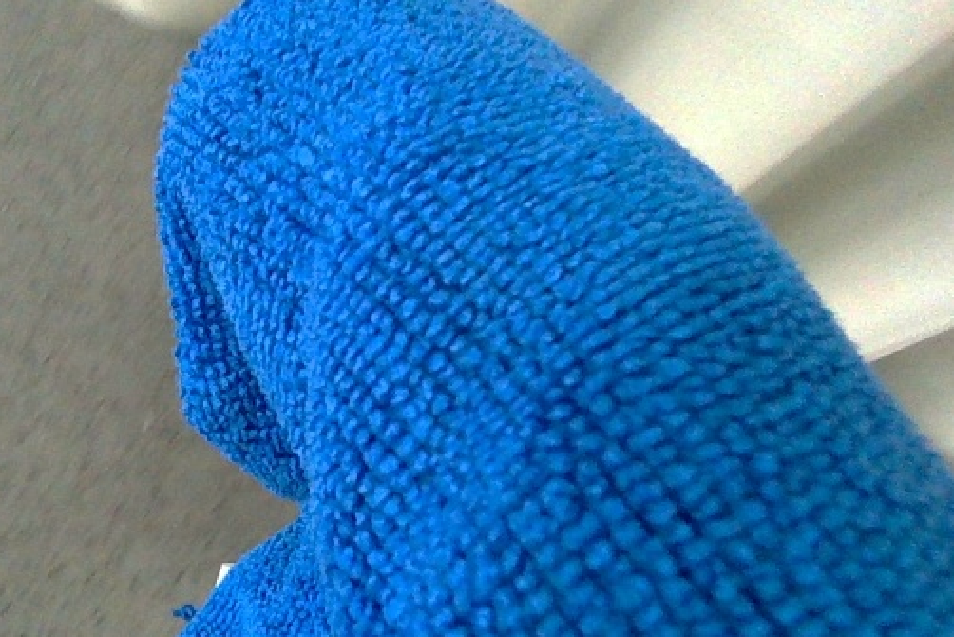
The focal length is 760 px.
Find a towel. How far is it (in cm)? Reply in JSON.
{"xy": [525, 411], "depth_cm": 6.2}
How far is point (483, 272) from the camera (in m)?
0.067
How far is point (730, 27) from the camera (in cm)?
32.1
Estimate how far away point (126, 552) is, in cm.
32.9
